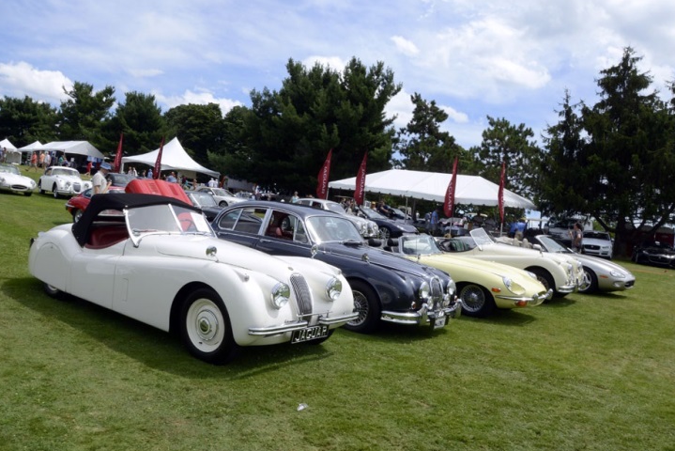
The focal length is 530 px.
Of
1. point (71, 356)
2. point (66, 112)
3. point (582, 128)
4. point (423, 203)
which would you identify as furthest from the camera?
point (66, 112)

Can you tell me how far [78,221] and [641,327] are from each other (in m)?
9.74

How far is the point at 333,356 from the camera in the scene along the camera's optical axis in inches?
235

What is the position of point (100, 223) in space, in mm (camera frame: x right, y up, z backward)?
(-3023, 31, -6692)

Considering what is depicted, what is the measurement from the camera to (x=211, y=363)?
5.16 m

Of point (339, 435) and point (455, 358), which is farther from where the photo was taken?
point (455, 358)

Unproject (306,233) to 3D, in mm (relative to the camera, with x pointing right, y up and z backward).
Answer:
(-457, -116, -7785)

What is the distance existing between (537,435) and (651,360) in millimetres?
4161

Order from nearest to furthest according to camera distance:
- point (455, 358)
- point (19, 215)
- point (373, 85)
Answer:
point (455, 358) < point (19, 215) < point (373, 85)

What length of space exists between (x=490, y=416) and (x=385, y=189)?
22795mm

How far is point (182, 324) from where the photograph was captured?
17.4 ft

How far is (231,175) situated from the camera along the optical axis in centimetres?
4615

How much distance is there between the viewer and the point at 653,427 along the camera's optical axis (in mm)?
4897

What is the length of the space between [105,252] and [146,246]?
23.1 inches

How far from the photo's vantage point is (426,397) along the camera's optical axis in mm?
5007

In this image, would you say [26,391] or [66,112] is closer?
[26,391]

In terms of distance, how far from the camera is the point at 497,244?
1257 cm

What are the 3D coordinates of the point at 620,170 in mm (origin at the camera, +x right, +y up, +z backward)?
(16901, 3295, -32176)

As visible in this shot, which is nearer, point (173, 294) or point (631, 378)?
point (173, 294)

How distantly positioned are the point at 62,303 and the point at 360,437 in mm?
4531

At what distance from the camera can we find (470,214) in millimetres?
54324

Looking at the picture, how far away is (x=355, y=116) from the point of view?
40202 mm

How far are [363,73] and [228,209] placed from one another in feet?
119
